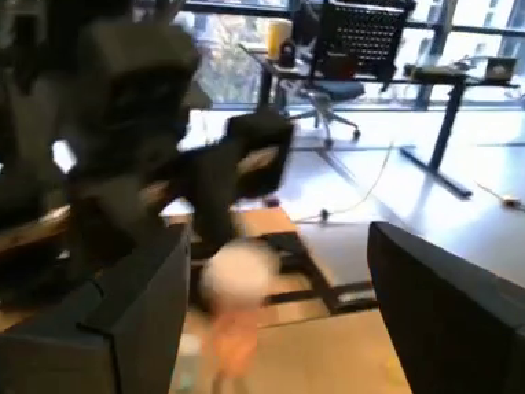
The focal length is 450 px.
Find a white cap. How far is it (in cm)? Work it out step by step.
Pixel: (239, 272)
Endpoints: (205, 269), (274, 275)
Apparent span = sqrt((274 - 205)^2 + (275 - 269)^2) = 69 px
Actual span ≈ 2.8 cm
Distance from the camera = focal length * actual span / apparent span = 450 * 2.8 / 69 = 18.3 cm
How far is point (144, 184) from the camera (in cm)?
22.9
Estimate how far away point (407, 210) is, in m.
2.680
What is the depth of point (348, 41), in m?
2.244
